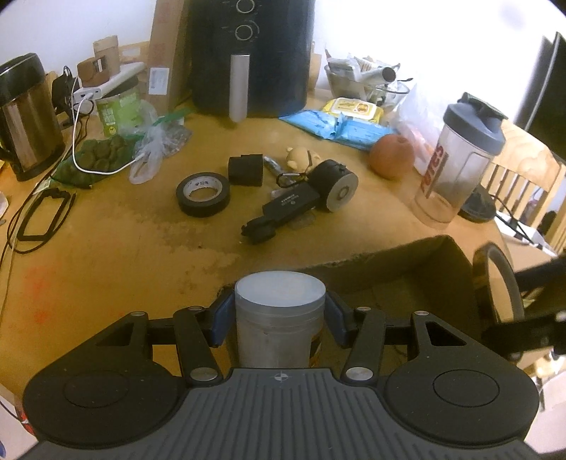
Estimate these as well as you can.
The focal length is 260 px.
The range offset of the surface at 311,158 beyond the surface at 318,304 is 23.4 cm.
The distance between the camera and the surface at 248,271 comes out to 27.6 cm.
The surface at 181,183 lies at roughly 33.4 cm from the camera.
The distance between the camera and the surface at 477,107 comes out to 22.2 cm.
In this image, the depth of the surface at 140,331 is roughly 7.9 cm.
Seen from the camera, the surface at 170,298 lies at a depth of 24.7 cm.
